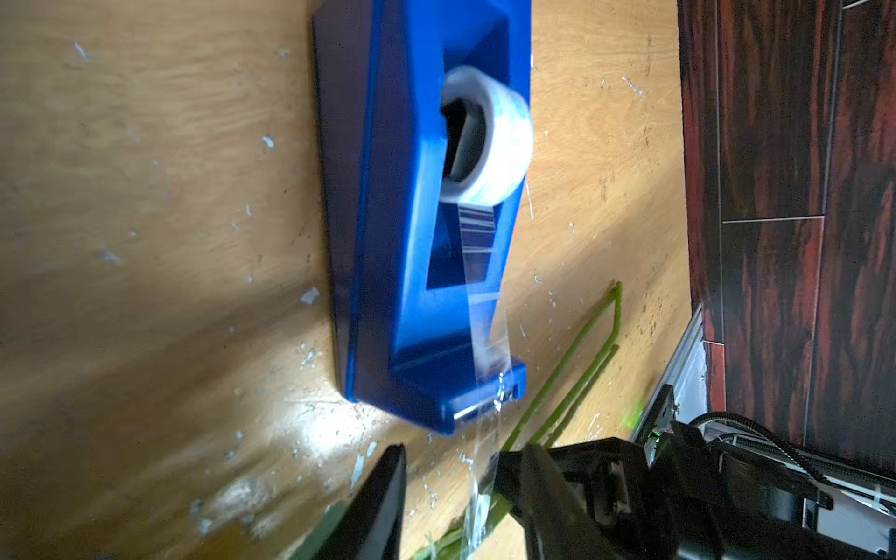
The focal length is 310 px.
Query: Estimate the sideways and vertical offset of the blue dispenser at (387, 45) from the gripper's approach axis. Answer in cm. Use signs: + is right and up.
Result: [-2, 10]
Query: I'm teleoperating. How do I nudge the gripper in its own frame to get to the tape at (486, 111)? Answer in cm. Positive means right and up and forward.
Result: [1, 9, 4]
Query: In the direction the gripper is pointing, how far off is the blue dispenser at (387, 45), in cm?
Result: 5
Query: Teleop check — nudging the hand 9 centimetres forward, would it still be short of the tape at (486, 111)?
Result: No.
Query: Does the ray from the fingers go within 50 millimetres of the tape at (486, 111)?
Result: No.
